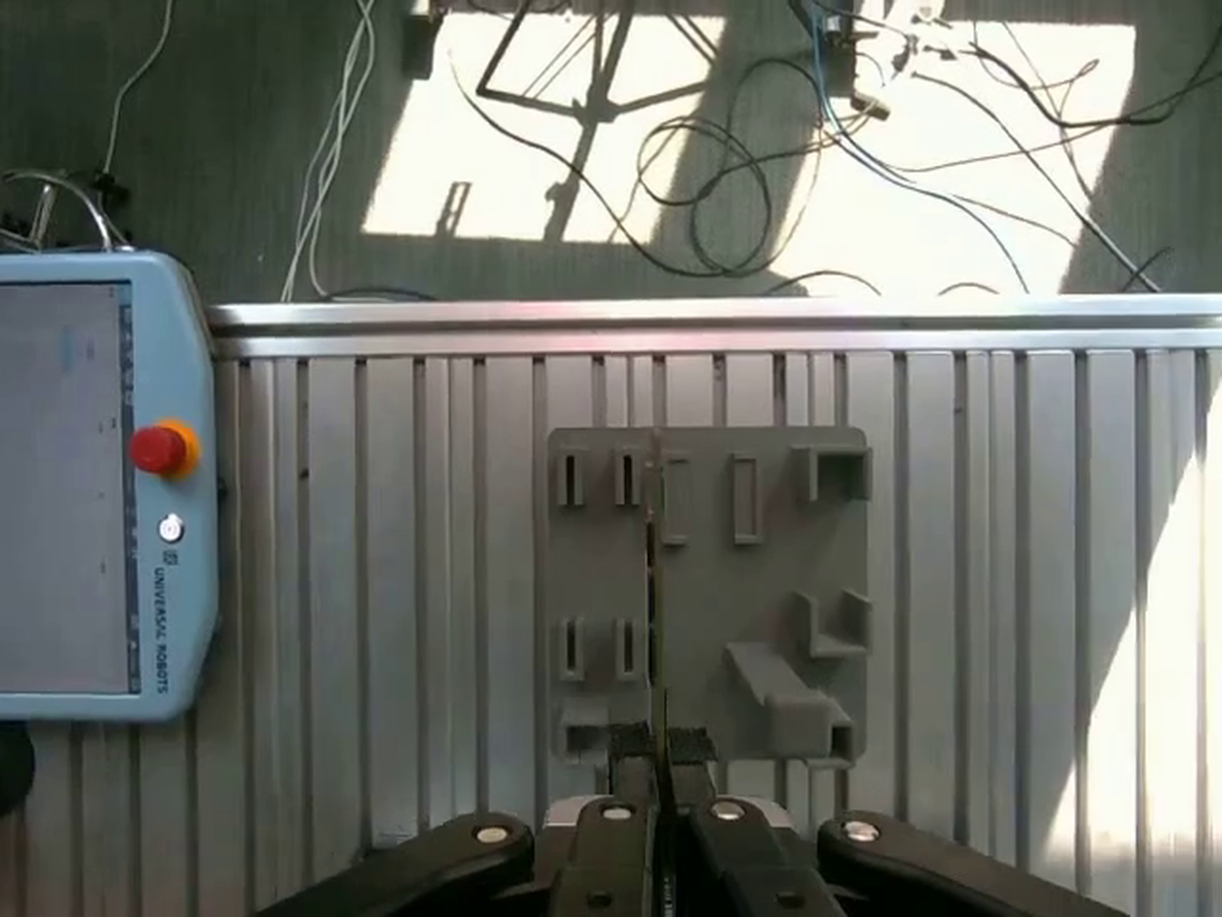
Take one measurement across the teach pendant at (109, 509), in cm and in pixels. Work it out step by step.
Physical span ≈ 29.9 cm
Edge pixels: (109, 245), (109, 721)
Apparent span = 721 - 245 = 476 px
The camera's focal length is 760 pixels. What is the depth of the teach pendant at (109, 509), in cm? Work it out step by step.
Distance = focal length · physical span / apparent span = 760 · 29.9 / 476 = 47.7 cm
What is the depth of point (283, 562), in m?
0.504
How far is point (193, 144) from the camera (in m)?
1.360
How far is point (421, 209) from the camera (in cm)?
134.2
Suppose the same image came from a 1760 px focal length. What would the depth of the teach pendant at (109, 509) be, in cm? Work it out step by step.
Distance = focal length · physical span / apparent span = 1760 · 29.9 / 476 = 110.6 cm
